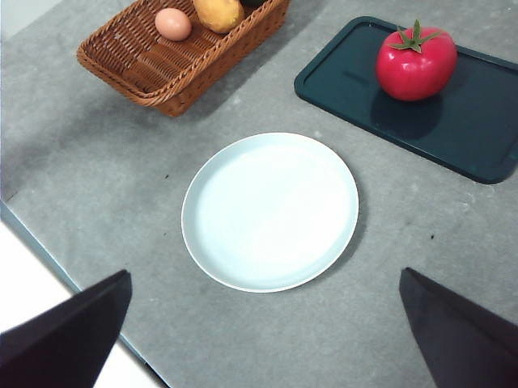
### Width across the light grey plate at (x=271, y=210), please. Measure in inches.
7.3 inches.

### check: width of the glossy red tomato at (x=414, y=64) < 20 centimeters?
Yep.

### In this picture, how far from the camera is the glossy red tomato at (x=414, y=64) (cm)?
37.5 centimeters.

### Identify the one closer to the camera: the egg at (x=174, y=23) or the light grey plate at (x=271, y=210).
The light grey plate.

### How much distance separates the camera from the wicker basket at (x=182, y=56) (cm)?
53.4 centimeters.

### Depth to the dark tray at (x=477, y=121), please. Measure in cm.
39.6 centimeters.

